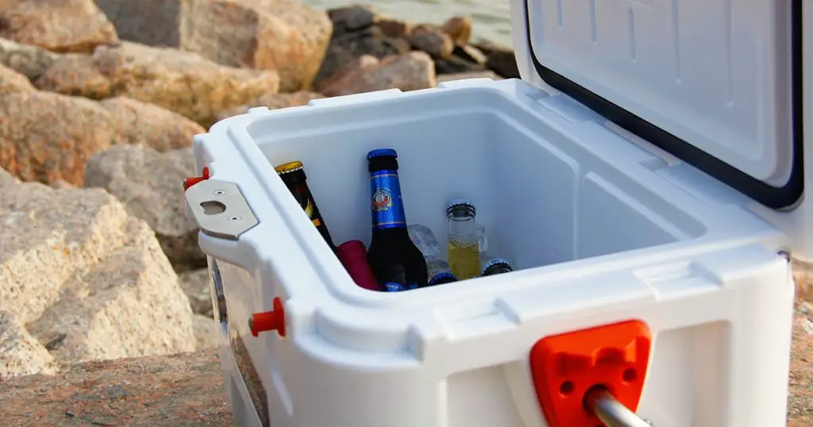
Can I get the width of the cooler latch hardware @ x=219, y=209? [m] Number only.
0.05

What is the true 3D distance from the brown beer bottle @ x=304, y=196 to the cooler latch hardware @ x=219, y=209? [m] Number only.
0.24

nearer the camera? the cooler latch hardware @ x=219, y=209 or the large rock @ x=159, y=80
cooler latch hardware

